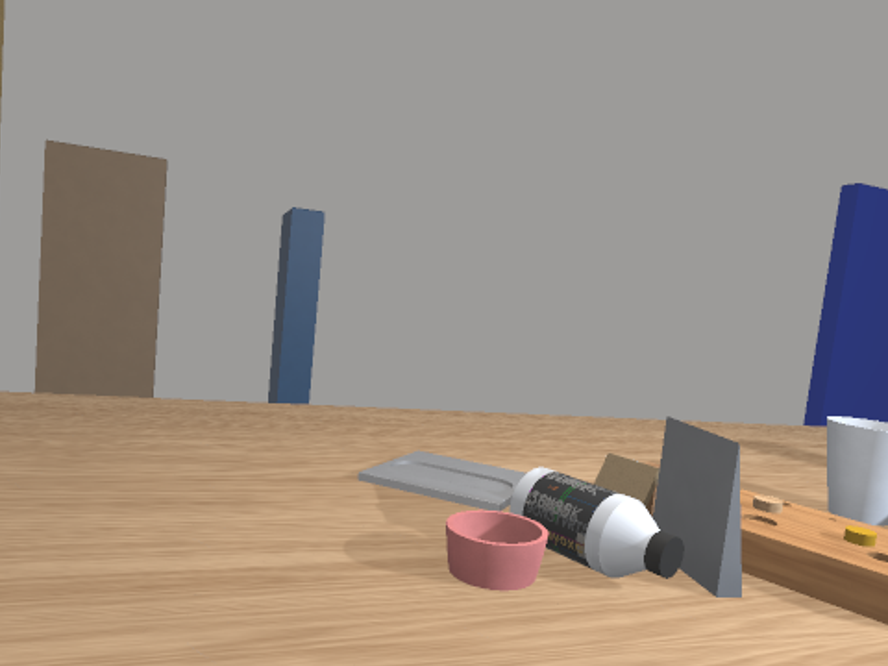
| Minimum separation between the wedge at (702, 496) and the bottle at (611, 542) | 1.1 inches |
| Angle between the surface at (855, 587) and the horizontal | 90 deg |
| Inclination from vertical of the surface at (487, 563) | 9 deg |
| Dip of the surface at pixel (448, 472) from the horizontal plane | 2 deg |
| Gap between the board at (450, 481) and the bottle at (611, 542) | 2.4 inches |
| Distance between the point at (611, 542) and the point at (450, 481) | 9.9 inches |
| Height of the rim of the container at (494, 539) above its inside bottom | 1.0 inches |
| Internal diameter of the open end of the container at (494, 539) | 2.6 inches |
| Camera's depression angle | 3 deg |
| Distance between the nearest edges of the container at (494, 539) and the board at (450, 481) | 4.2 inches |
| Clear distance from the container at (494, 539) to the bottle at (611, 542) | 0.5 inches |
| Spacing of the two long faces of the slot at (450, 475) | 2.1 inches |
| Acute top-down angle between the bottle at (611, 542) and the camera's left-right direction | 51 deg |
